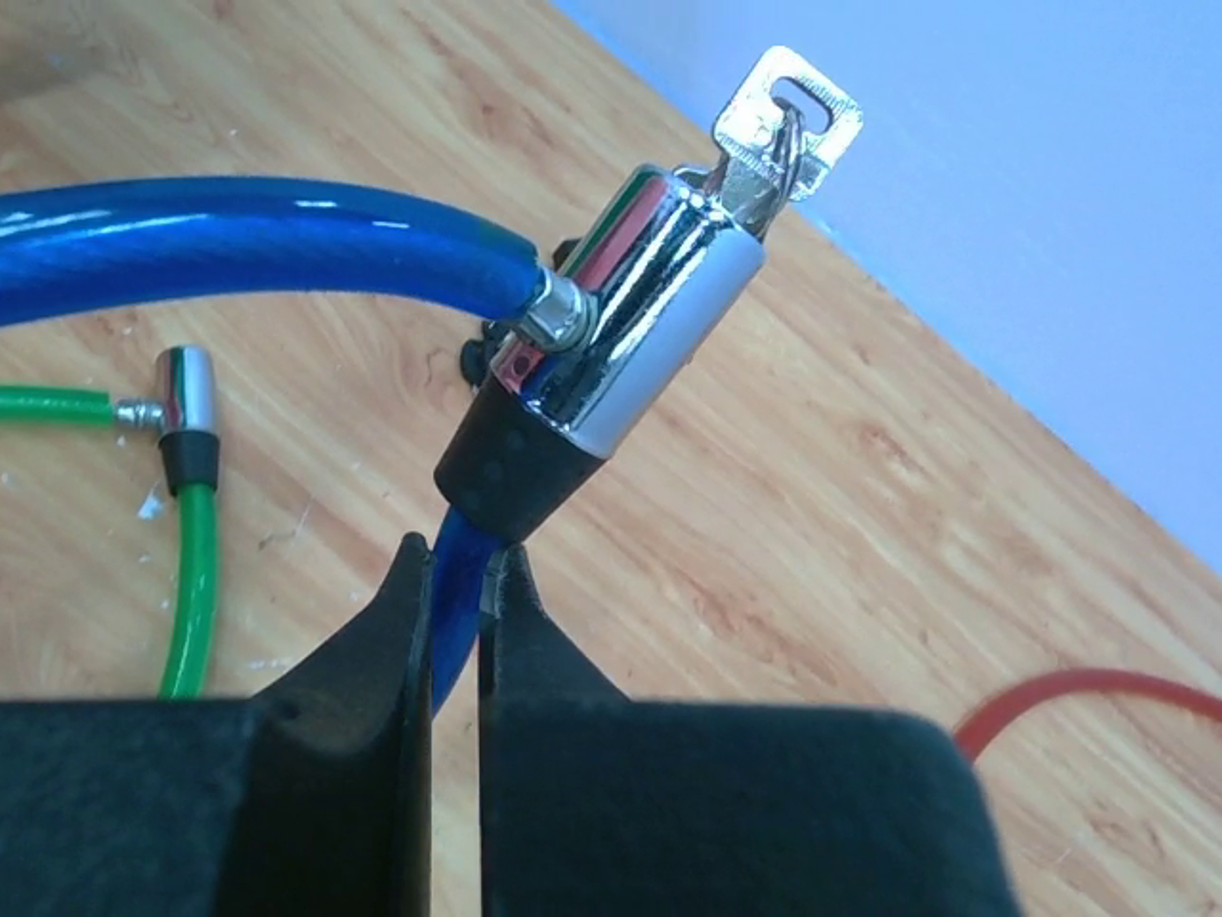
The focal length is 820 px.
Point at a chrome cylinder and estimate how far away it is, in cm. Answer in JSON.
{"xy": [663, 258], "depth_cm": 10.7}
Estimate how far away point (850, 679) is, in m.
0.397
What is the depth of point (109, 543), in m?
0.285
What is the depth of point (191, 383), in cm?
30.5
